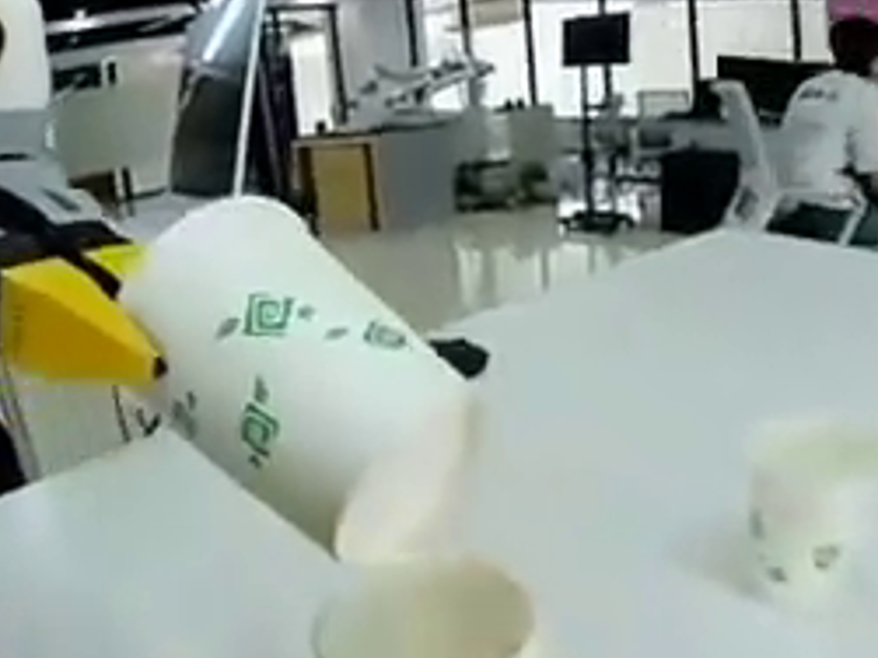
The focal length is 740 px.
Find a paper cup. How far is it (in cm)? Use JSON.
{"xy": [302, 386], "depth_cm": 16.2}
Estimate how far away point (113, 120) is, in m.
5.39
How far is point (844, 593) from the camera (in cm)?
34.7
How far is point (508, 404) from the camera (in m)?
0.63
